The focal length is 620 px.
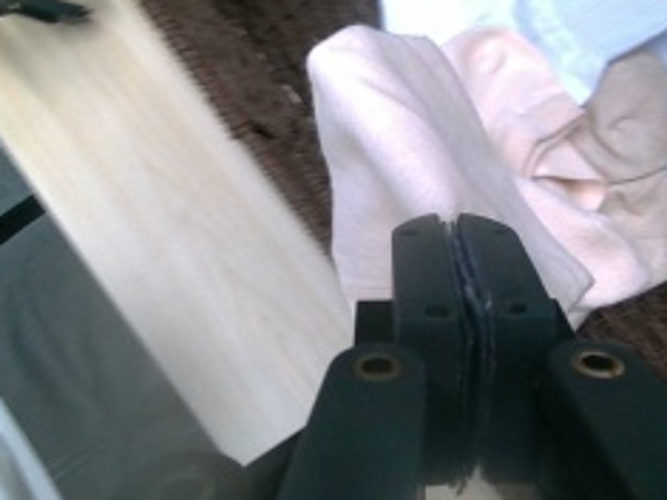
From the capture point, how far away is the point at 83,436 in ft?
1.660

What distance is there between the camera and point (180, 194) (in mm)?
394

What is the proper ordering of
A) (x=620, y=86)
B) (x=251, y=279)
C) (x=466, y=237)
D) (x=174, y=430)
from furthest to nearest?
1. (x=174, y=430)
2. (x=251, y=279)
3. (x=620, y=86)
4. (x=466, y=237)

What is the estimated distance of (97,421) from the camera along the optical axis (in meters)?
0.514

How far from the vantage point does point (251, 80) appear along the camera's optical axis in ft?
1.012

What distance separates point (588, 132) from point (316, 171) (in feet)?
0.457

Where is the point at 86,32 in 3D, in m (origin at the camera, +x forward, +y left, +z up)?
(0.412, 0.159, 0.141)

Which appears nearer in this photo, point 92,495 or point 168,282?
point 168,282

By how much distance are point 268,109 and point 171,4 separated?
6.3cm

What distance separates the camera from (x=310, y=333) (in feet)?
1.224

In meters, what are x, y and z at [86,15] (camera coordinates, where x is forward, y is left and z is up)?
(0.411, 0.159, 0.152)

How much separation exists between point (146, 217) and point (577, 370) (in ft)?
1.192

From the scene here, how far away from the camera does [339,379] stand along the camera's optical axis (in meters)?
0.069

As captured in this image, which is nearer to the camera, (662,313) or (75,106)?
(662,313)

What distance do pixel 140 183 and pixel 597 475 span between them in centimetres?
37.9

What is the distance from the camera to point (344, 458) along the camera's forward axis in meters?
0.058

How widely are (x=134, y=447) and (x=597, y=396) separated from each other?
0.527 m

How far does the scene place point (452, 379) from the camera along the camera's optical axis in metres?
0.080

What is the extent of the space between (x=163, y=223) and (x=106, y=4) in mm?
148

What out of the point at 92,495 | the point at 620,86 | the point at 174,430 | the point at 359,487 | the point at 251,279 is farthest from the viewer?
the point at 174,430

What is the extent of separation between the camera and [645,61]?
0.966 ft

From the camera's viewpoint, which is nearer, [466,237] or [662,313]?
[466,237]

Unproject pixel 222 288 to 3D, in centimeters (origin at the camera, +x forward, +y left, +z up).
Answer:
(38.7, 6.6, -2.3)
